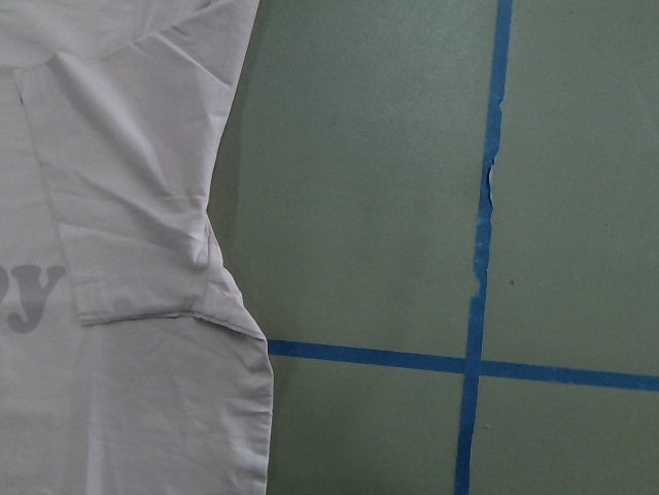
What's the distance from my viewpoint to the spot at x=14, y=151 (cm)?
31.5 cm
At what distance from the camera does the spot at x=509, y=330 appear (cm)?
31.0 cm
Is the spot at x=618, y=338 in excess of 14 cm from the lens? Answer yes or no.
yes
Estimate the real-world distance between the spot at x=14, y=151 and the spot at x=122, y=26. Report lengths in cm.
10.9 cm
